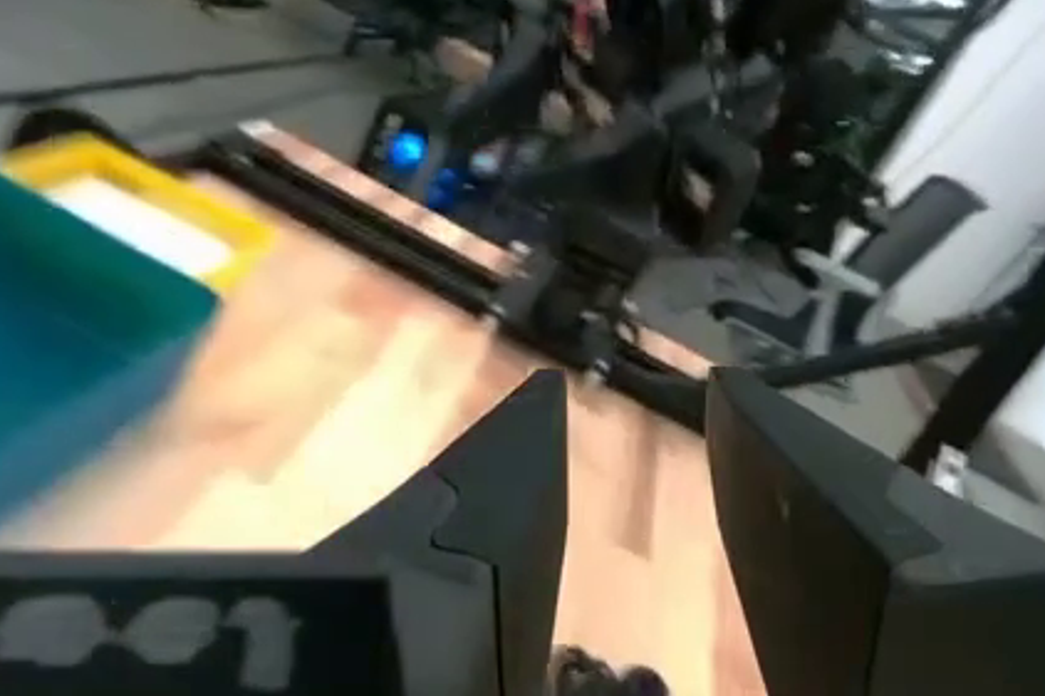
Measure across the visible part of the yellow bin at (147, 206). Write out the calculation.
Real size ≈ 15.9 cm
Edge pixels: (35, 146), (253, 264)
Size in pixels = √((253 − 35)² + (264 − 146)²) = 248 px
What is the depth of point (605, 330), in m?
0.773
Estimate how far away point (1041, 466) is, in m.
4.110
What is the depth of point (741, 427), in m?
0.090
